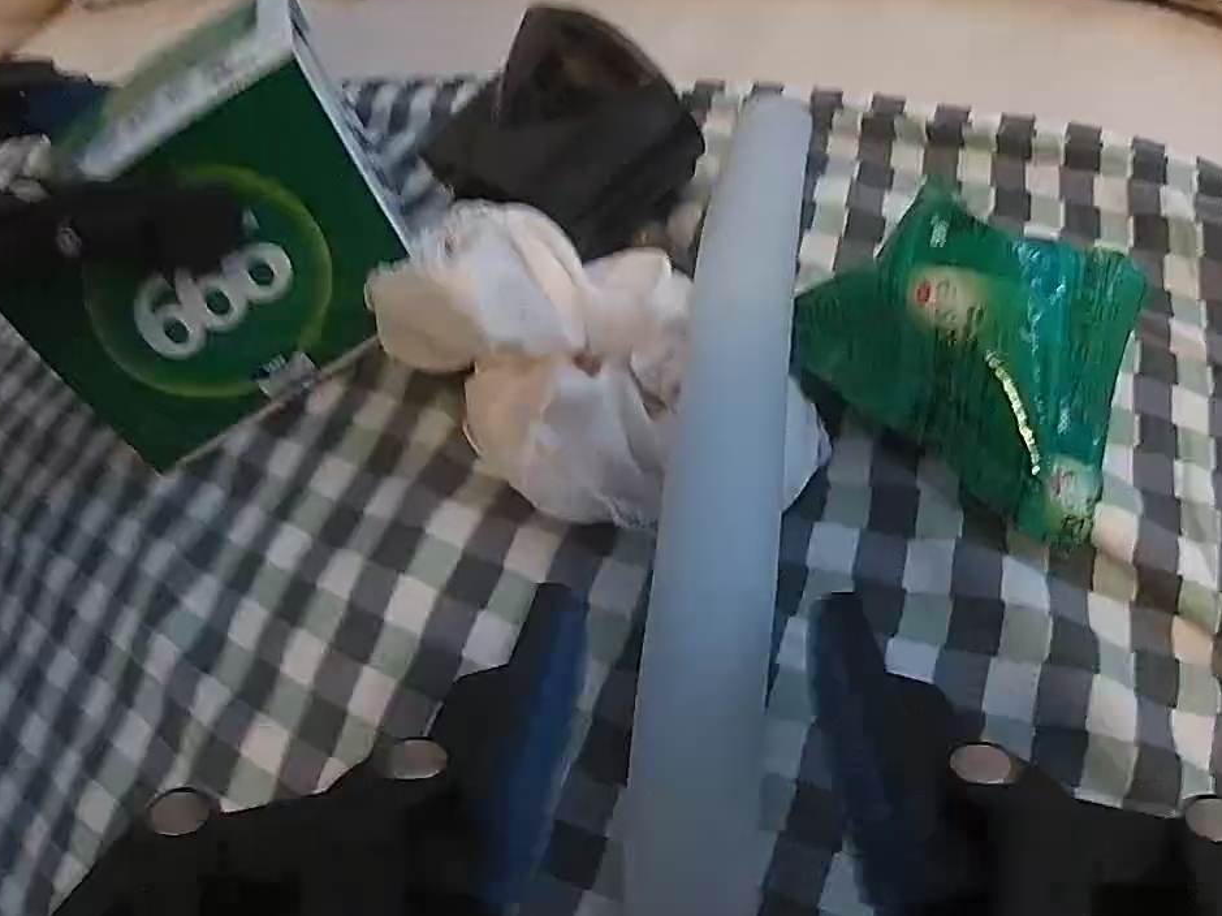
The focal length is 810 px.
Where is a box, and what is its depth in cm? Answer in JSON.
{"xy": [237, 107], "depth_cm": 13.5}
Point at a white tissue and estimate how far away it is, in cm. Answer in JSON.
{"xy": [577, 354], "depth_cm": 15.3}
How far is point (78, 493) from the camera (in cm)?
18.1
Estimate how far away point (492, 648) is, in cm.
14.4
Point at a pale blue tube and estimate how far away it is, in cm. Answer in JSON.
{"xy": [692, 800], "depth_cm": 11.1}
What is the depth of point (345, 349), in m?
0.186
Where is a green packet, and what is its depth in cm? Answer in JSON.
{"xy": [981, 342], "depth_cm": 14.0}
